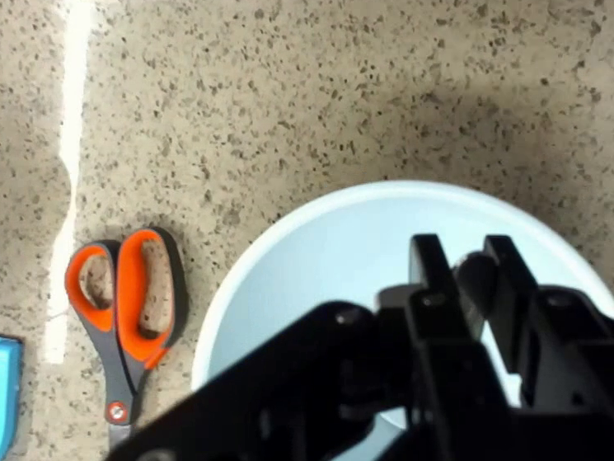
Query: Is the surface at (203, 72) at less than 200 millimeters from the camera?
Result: Nope
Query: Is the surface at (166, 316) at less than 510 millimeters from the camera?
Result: Yep
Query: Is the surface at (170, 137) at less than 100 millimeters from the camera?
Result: Nope
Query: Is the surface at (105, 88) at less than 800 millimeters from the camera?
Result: Yep
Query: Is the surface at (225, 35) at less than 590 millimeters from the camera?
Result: Yep
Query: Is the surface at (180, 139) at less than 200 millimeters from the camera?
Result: Nope
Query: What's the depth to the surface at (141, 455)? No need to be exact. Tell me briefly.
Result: Close to 88 millimeters.
